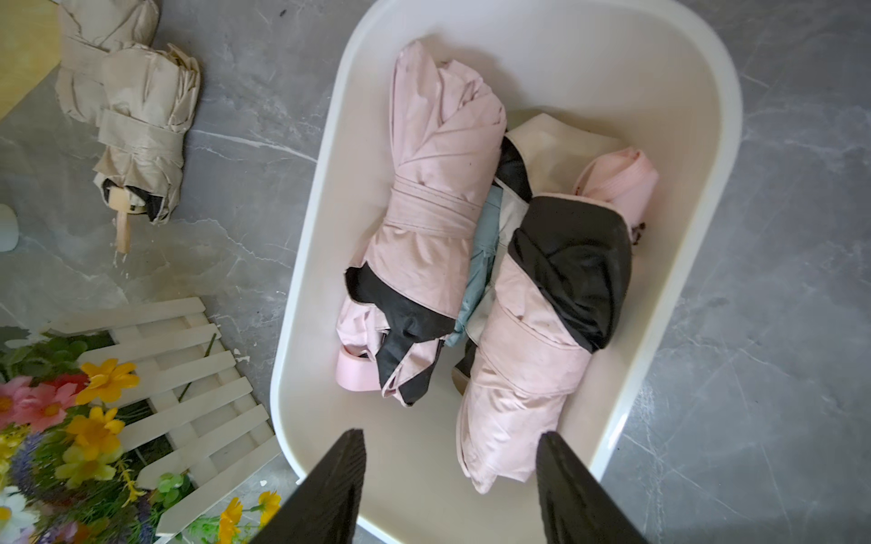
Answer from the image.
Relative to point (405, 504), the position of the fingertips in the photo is higher.
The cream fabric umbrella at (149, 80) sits 0.43 m from the gripper's fingertips.
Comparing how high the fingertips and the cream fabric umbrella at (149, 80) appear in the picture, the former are lower.
